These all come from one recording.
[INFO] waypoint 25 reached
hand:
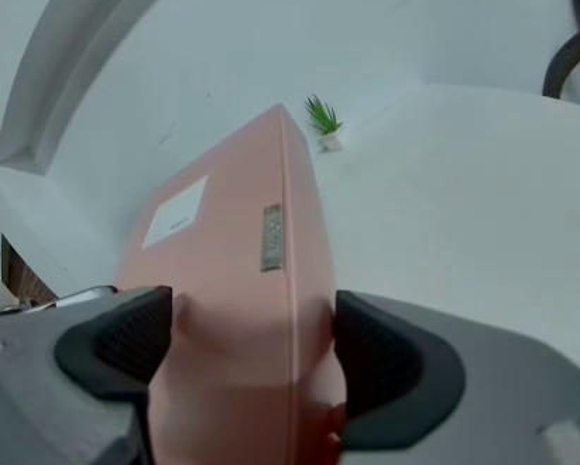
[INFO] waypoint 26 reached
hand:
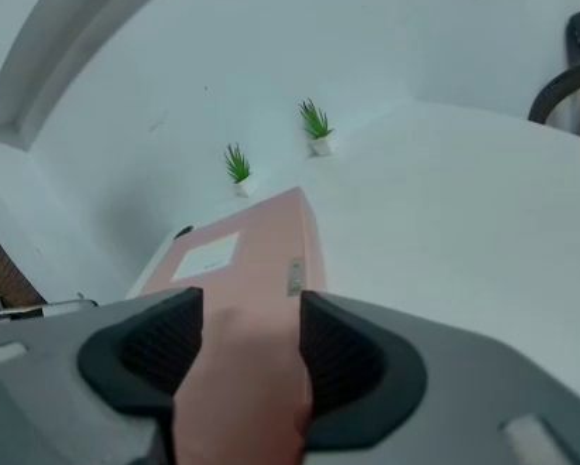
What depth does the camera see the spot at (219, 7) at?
301 millimeters
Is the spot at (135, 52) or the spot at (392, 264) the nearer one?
the spot at (392, 264)
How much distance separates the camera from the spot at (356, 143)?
478 millimeters
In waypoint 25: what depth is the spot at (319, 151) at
512 millimeters
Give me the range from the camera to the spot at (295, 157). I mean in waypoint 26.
531 millimeters
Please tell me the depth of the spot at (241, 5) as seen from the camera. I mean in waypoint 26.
307 millimeters
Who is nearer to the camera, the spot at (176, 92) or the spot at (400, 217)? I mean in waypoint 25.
the spot at (400, 217)
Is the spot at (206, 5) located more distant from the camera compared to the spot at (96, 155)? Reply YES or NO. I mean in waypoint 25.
NO
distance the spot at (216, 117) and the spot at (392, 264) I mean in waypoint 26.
484 millimeters
